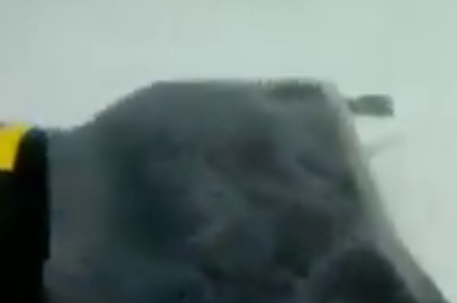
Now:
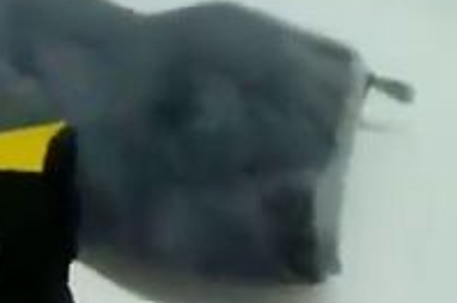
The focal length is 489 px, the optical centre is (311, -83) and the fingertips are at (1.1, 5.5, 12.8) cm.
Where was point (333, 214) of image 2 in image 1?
[409, 261]
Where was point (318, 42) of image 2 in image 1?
[276, 87]
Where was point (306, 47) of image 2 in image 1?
[267, 97]
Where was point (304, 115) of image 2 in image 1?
[308, 172]
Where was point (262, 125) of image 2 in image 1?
[271, 202]
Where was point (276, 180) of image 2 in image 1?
[328, 257]
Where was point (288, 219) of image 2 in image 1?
[367, 293]
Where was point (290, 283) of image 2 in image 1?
out of view
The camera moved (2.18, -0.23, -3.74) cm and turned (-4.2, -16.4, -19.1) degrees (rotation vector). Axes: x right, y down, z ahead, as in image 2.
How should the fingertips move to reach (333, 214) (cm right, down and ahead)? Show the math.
Same point in image 1: (409, 261)
Lens distortion: large, but it mostly cancels out here
Corrected for the turn = (409, 261) rotated by (4.2, 16.4, 19.1) degrees = (435, 267)
Parallax in x = 435 - 333 = 102 px
Pixels from centre = 435 - 311 = 124 px
Depth = (focal length * move right - pixels from centre * move ahead) / parallax = (489 * 2.18 - 124 * (-3.74)) / 102 = (1066.02 - (-463.76)) / 102 = 1529.78 / 102 = 15.0 cm
Right of the camera: about 0.8 cm
Down from the camera: about 10.5 cm
Offset = (right, down, depth) - fingertips = (0.8, 10.5, 15.0) - (1.1, 5.5, 12.8) = (-0.3, 5.0, 2.2) cm
Would the fingertips close on that exact spot? no
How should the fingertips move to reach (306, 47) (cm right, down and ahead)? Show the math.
Same point in image 1: (267, 97)
Lens distortion: too large to triangulate
Estimated depth: about 27.2 cm
Right of the camera: about -0.3 cm
Down from the camera: about 7.4 cm
Offset = (right, down, depth) - fingertips = (-0.3, 7.4, 27.2) - (1.1, 5.5, 12.8) = (-1.4, 1.9, 14.4) cm
Would the fingertips close on that exact spot? no
